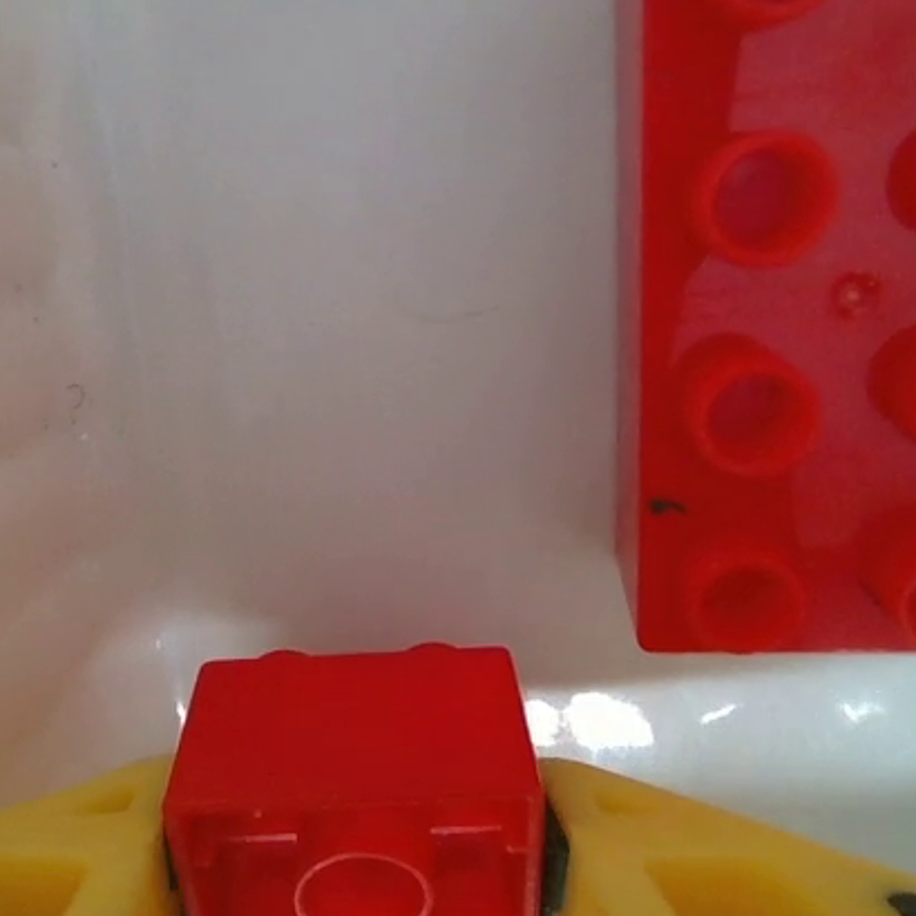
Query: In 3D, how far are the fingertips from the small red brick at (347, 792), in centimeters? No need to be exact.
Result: Approx. 2 centimeters.
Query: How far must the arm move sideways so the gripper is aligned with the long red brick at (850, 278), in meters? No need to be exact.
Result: Right by 0.04 meters.
